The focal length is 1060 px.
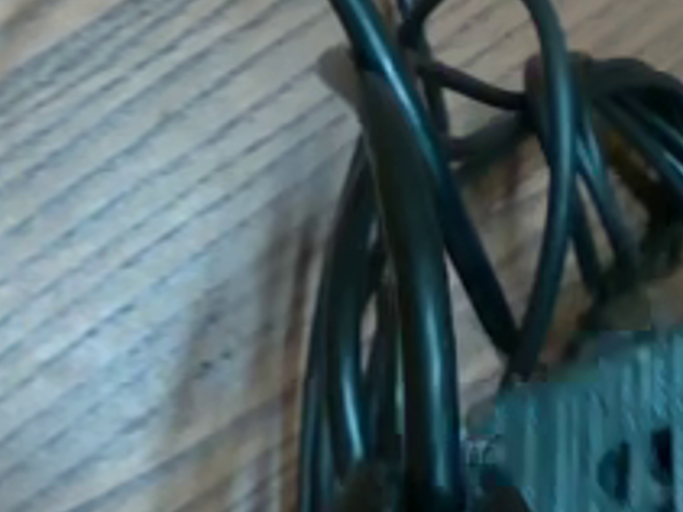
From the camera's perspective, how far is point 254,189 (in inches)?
10.52

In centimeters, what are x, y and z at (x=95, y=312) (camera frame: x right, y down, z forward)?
(-5.6, 1.2, 25.3)

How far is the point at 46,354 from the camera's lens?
0.817 ft

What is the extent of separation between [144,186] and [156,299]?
2.8cm

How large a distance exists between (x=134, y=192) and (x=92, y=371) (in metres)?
0.043

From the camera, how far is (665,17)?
1.003 ft

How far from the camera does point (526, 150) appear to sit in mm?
286

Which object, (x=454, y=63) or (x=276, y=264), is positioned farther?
(x=454, y=63)

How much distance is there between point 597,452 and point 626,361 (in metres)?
0.011

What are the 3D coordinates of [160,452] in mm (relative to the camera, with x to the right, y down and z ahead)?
(-40, 43, 249)

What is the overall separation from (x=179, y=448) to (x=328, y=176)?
0.075 metres

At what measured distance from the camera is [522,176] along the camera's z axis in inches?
11.18

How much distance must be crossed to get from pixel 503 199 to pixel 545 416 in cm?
16.5

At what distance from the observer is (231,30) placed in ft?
0.904

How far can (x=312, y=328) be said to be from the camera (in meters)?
0.245

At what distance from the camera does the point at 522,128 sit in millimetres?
286

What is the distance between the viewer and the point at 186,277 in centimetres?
25.9

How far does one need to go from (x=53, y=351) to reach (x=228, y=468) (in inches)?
1.88

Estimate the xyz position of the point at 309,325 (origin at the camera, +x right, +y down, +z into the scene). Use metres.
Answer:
(-0.007, 0.016, 0.263)
